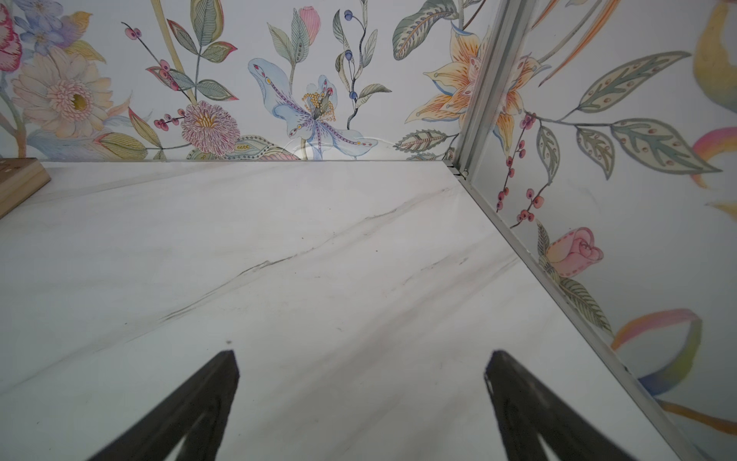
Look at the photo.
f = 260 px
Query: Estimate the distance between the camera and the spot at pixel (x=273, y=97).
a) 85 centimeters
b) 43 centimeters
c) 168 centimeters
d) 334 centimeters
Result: b
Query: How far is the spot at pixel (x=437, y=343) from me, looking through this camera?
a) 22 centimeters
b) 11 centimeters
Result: a
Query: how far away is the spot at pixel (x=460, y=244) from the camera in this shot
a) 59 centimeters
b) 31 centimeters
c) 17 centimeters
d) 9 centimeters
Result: b
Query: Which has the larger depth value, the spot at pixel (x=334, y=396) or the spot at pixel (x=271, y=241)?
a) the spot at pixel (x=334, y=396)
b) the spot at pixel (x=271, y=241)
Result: b
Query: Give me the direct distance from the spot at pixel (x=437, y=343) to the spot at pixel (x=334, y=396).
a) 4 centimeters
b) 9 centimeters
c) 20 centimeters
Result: b
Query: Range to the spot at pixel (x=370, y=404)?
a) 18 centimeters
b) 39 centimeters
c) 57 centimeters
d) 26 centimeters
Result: a
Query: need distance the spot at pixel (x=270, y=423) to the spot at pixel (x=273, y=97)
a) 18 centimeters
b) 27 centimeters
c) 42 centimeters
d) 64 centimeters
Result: c
